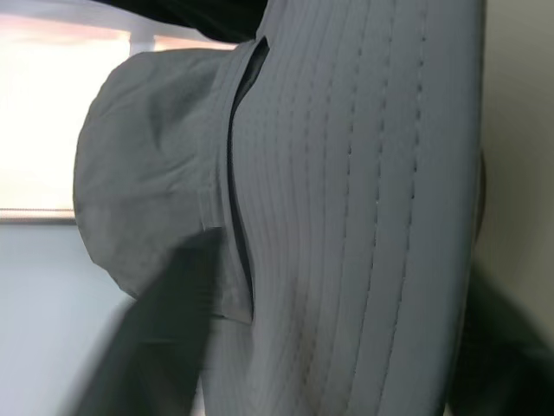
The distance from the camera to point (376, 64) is 7 cm.
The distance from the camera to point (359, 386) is 7 cm.
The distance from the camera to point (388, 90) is 6 cm.
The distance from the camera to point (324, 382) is 8 cm.
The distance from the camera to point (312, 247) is 9 cm.
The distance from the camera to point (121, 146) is 19 cm.
